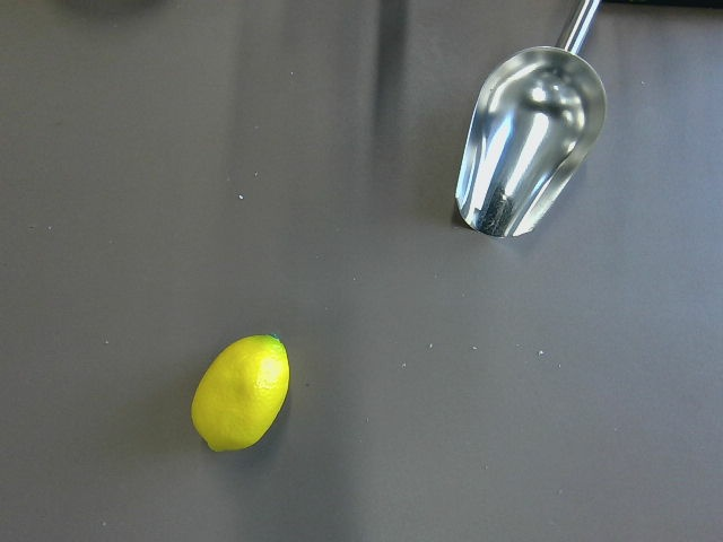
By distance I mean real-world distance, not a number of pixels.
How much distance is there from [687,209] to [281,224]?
0.334m

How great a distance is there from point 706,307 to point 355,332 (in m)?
0.281

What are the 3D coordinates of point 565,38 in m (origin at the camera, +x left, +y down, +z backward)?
(-0.156, -0.178, -0.402)

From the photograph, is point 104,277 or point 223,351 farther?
point 104,277

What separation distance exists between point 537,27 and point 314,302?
306 millimetres

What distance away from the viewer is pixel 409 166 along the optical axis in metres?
0.442

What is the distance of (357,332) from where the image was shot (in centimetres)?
42.5

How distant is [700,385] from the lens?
407 millimetres

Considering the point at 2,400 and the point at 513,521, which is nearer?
the point at 513,521

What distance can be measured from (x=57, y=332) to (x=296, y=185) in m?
0.234

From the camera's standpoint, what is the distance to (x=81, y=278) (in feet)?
1.444

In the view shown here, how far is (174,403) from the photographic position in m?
0.423

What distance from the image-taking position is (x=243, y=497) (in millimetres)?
411

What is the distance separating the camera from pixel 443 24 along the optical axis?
0.458 meters

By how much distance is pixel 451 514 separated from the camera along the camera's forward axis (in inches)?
15.83

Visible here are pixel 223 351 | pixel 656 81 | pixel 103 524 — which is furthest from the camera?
pixel 656 81

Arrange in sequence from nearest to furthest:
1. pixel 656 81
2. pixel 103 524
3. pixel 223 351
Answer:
1. pixel 223 351
2. pixel 103 524
3. pixel 656 81

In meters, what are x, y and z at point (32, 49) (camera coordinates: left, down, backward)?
(0.300, -0.200, -0.472)

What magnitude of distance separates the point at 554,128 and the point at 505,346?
0.587 feet

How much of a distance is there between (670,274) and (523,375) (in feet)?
0.473

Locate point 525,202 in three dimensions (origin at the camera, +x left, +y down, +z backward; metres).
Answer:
(-0.129, -0.053, -0.415)

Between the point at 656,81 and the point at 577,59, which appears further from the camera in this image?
the point at 656,81

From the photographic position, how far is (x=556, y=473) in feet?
1.322
